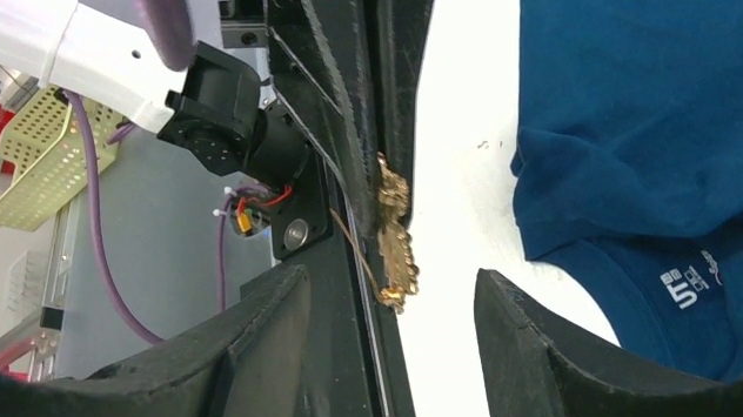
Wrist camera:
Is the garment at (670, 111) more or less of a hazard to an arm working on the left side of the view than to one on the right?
less
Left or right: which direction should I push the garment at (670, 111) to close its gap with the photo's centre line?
left
